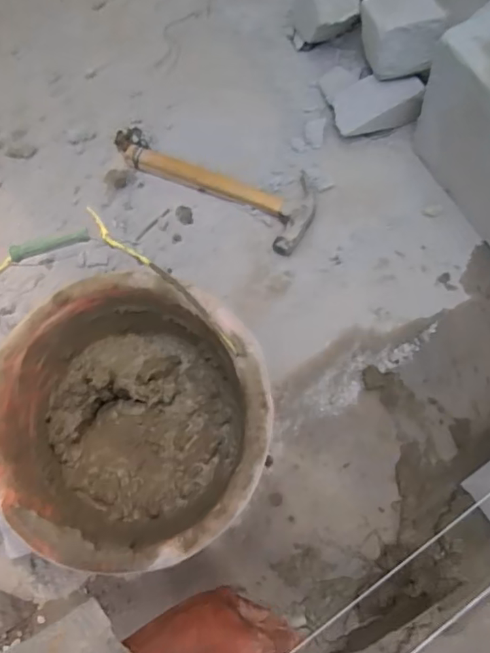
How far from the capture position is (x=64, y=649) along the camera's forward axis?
351 millimetres

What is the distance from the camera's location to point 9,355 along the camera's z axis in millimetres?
538

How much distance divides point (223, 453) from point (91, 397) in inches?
6.37

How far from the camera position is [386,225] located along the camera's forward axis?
771 mm

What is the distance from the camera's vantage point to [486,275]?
722 millimetres

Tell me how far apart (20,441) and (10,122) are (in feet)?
2.031

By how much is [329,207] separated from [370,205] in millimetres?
61

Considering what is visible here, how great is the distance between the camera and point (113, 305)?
58.4 cm

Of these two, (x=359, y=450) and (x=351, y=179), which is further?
(x=351, y=179)

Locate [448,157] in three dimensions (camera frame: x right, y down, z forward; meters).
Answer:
(0.298, -0.241, 0.744)

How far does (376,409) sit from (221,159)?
1.544 ft

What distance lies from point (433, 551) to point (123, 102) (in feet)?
2.819

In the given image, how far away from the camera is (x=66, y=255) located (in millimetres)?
804

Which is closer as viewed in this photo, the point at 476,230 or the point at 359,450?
the point at 359,450

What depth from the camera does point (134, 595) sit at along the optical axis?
2.018 ft

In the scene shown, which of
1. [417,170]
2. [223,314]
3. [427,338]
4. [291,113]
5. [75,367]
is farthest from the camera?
[291,113]

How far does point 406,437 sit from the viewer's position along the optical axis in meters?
0.651

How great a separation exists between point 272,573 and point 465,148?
0.617 metres

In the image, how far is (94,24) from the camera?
1.007 m

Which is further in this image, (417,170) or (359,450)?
(417,170)

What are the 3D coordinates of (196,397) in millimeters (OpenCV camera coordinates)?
(-54, 85, 598)

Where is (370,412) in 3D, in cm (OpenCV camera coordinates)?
(16.9, 11.7, 66.8)

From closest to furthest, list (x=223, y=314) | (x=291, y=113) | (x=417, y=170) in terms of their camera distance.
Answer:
(x=223, y=314)
(x=417, y=170)
(x=291, y=113)
